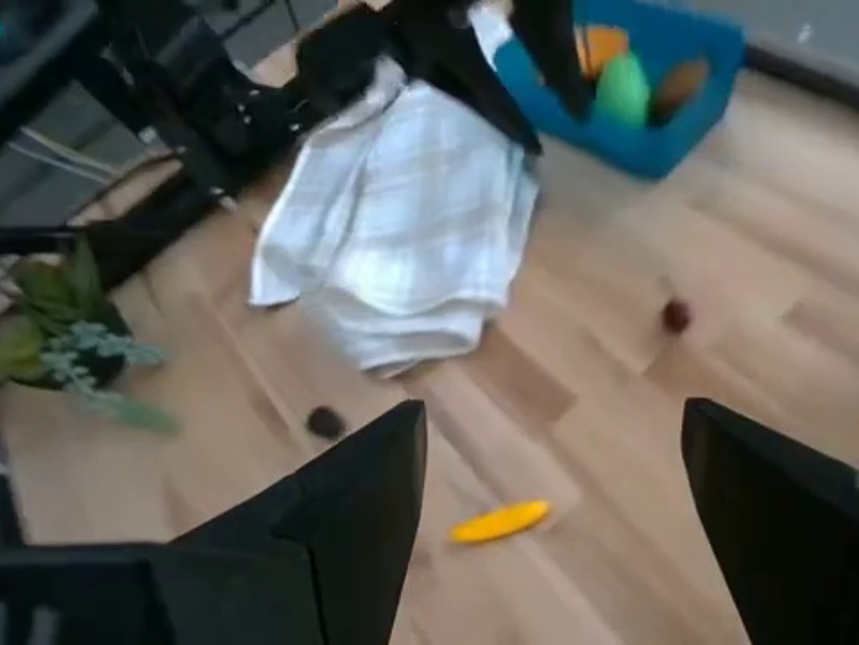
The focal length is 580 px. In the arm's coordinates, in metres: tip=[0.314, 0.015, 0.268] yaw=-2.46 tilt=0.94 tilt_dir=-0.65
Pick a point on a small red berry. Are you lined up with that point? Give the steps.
Small red berry: pixel (677, 310)
Spot straight below the gripper: (674, 587)
Error right in the image ≈ 0.029 m
Error up in the image ≈ 0.172 m
Image right, in the arm's axes = (cos(yaw), sin(yaw)) = (cos(-2.46), sin(-2.46)) = (-0.777, -0.630)
Image up, in the arm's axes = (-sin(yaw), cos(yaw)) = (0.630, -0.777)
Move = error right · image right + error up · image up = 0.029 · (-0.777, -0.630) + 0.172 · (0.630, -0.777) = (0.086, -0.152) m
Goal = tip + move = (0.314, 0.015) + (0.086, -0.152) = (0.400, -0.137) m
Length of the move = √(0.086² + (-0.152)²) = 0.175 m
Lined up (within 0.02 m)? 0.175 ≥ 0.02, so no
